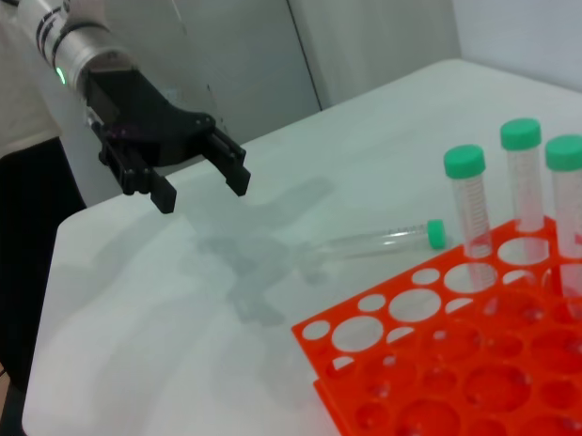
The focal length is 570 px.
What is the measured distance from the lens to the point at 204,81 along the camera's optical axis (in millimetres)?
1762

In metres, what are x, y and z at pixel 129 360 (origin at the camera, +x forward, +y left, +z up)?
(0.467, 0.131, -0.116)

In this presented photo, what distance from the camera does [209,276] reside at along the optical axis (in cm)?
54.2

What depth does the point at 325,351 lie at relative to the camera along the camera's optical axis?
0.318 meters

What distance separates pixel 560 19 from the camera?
0.617 metres

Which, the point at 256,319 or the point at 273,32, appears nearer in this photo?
the point at 256,319

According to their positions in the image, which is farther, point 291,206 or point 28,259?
point 28,259

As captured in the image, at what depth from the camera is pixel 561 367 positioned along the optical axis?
0.288m

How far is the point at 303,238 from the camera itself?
55.0 centimetres

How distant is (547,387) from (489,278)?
81 mm

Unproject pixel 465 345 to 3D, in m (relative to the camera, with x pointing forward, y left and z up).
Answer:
(0.313, -0.096, -0.070)

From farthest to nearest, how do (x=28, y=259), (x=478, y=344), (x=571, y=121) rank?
(x=28, y=259) → (x=571, y=121) → (x=478, y=344)

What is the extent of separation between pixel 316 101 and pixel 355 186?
1262 millimetres

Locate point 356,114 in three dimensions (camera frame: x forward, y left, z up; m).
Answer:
(0.793, -0.092, 0.145)

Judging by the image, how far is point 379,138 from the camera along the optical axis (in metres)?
0.698

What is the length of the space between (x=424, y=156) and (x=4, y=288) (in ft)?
2.971

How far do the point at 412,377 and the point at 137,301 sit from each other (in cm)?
32.0

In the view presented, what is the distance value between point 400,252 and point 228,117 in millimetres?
1420

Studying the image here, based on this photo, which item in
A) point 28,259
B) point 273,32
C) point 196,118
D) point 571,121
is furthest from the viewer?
point 273,32

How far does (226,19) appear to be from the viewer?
167.8 centimetres

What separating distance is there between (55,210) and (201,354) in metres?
0.887

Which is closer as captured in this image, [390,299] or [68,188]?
[390,299]

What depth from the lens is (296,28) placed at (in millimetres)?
1716
